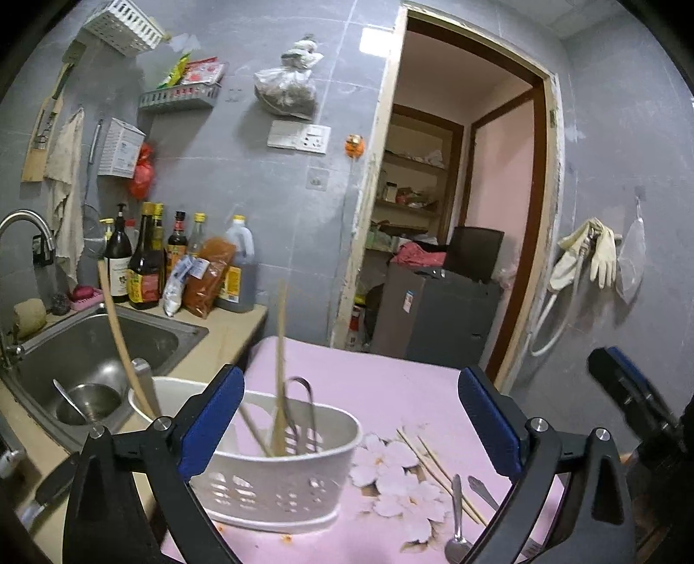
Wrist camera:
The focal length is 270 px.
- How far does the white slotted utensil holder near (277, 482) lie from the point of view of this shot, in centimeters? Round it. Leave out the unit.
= 15
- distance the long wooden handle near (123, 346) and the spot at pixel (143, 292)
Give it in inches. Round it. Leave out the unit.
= 19
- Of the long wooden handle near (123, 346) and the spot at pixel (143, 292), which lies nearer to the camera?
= long wooden handle near (123, 346)
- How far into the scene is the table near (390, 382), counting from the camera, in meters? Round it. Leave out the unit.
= 0.48
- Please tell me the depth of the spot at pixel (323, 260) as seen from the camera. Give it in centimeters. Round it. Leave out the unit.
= 75
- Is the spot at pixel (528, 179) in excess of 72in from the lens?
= no
